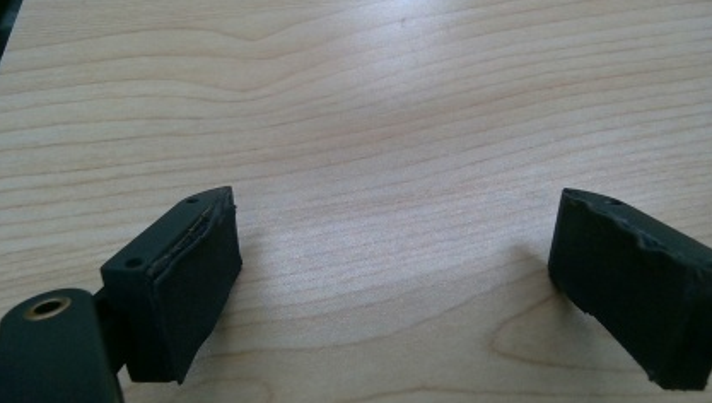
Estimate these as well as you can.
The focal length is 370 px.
[request] What distance is the spot at pixel x=533, y=110 from the camera at?
[reply] 122 millimetres
[request] Estimate how far from the lens the spot at pixel x=629, y=258 is.
[reply] 63 millimetres
[request] How far is the spot at pixel x=516, y=33 located from the spot at pixel x=379, y=154?
[reply] 75 millimetres
[request] Quick one: depth of the spot at pixel x=364, y=226?
[reply] 106 millimetres
